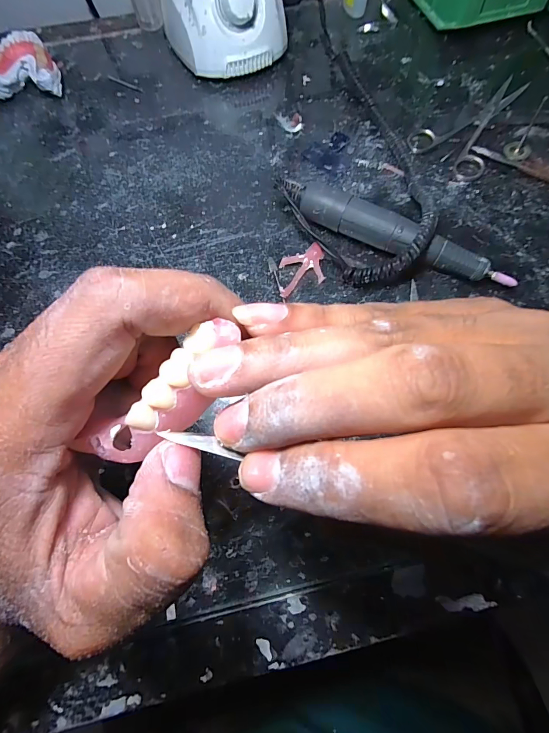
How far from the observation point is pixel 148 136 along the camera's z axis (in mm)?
328

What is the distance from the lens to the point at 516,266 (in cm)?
27.1

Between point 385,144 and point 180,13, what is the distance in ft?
0.723

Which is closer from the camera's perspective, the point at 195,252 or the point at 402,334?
the point at 402,334

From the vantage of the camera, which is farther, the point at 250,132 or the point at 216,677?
the point at 250,132

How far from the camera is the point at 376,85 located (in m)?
0.346

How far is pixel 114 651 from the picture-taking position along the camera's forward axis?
189 mm

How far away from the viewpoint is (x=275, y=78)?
354mm

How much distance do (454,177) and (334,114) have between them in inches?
5.07

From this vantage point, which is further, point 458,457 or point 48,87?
point 48,87

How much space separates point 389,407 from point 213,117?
372mm

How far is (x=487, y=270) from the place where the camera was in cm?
24.9

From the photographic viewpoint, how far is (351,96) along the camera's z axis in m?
0.340

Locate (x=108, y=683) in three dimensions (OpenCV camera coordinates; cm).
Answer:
(-8.8, 16.7, 18.4)

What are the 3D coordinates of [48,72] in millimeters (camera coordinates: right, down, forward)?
(-213, -277, 328)

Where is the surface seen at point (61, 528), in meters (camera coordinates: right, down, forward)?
(-0.054, 0.041, 0.089)

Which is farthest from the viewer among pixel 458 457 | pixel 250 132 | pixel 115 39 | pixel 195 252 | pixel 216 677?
pixel 115 39

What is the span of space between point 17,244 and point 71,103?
0.171 meters

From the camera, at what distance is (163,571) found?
73 mm

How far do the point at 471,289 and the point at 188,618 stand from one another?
288 mm

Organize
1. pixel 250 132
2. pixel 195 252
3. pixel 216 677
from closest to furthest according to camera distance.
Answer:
pixel 216 677
pixel 195 252
pixel 250 132

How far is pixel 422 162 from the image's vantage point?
1.004 feet

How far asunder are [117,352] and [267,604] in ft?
0.587
